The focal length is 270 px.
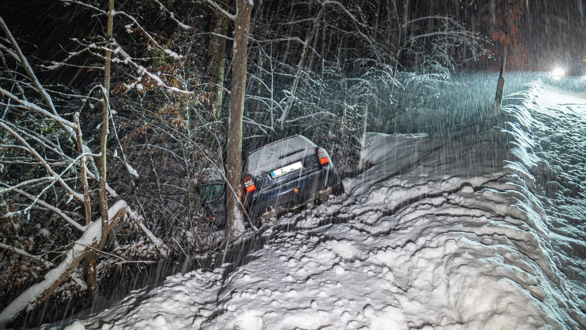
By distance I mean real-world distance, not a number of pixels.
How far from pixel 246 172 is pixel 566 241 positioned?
17.4 feet

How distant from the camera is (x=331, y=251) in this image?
3.58m

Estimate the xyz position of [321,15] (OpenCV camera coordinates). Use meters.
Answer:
(0.90, -4.71, 8.46)

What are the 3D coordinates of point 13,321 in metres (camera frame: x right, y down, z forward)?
(-3.60, 2.01, 3.46)

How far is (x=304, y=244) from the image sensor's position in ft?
12.8

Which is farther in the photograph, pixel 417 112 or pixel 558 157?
pixel 417 112

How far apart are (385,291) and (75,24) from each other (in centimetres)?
1059

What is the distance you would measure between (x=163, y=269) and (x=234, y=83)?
3.64m

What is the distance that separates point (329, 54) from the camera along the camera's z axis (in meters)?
13.1

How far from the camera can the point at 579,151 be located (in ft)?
24.1

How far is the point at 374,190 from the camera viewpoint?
5.55m

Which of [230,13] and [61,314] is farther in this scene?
[230,13]

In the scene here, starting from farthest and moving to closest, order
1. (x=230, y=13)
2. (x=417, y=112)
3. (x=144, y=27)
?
(x=417, y=112)
(x=230, y=13)
(x=144, y=27)

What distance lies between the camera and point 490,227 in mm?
3486

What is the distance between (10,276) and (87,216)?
1.67 meters

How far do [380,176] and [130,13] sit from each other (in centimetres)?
637

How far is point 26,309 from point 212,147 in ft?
15.1

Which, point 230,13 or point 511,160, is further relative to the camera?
point 230,13

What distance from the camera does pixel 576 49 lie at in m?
33.0

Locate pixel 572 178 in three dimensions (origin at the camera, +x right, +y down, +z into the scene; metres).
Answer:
(6.04, 0.30, 5.81)

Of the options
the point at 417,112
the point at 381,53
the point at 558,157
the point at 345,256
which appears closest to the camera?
the point at 345,256

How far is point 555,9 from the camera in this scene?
1215 inches

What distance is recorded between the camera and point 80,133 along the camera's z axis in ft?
12.3
